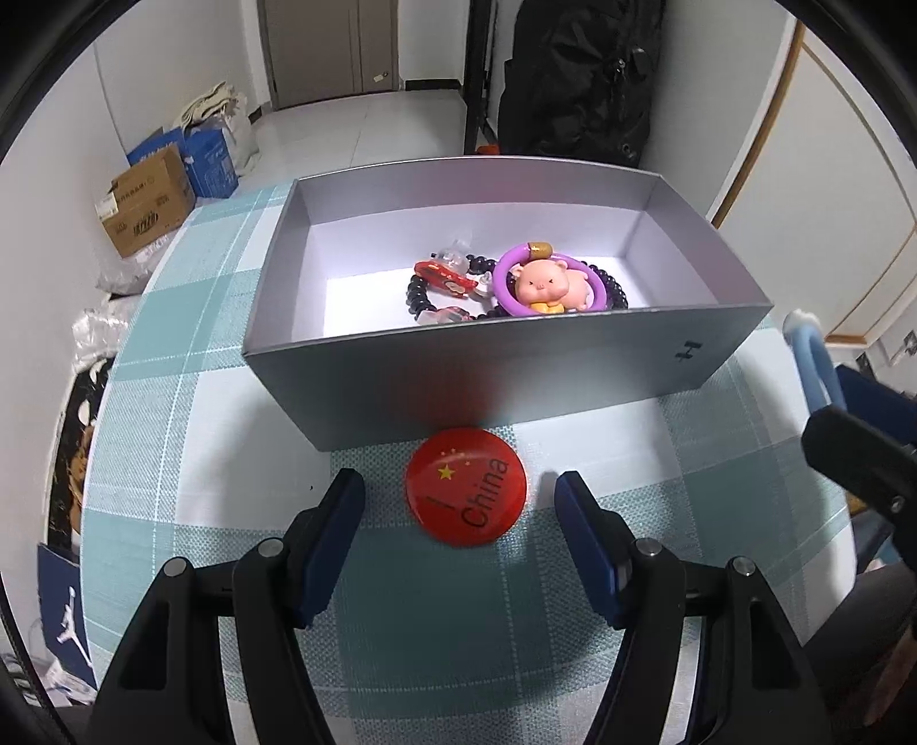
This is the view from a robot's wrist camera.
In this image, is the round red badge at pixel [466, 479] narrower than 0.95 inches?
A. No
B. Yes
A
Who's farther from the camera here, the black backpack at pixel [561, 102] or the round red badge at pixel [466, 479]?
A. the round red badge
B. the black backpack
B
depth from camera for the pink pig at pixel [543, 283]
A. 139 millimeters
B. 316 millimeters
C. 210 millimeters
A
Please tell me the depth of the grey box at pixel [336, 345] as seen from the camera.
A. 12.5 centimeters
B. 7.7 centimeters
B
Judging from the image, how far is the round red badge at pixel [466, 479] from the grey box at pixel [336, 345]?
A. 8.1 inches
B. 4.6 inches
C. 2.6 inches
C
